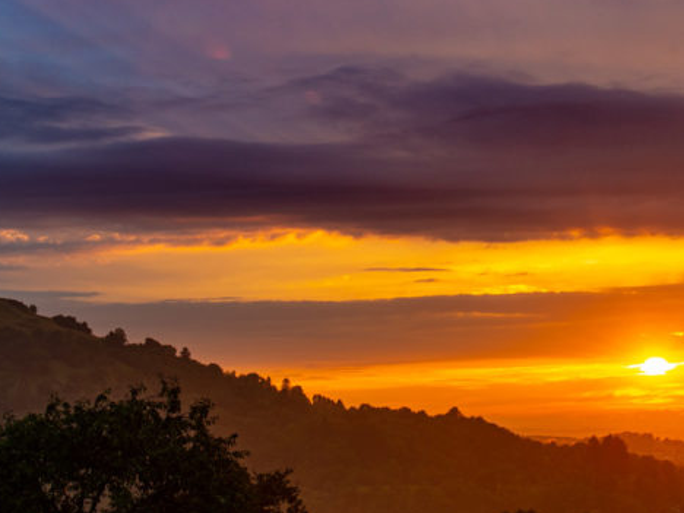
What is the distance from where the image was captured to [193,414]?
164 feet

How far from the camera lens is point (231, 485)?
161 ft

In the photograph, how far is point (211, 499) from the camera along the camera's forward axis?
157ft

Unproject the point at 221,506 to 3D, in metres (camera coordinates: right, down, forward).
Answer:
(-5.59, 11.85, 48.05)

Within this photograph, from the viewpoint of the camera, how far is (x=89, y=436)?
47.3 meters

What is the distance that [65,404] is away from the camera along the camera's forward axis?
47.6 metres

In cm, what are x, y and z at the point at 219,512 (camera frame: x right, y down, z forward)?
(-566, 1215, 4813)

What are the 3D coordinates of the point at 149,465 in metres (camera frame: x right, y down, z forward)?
(-8.77, 9.68, 47.22)

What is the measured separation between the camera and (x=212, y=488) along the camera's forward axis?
4770 centimetres

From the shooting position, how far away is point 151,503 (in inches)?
1876

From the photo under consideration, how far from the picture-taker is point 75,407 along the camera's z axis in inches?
1910

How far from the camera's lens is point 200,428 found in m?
49.4
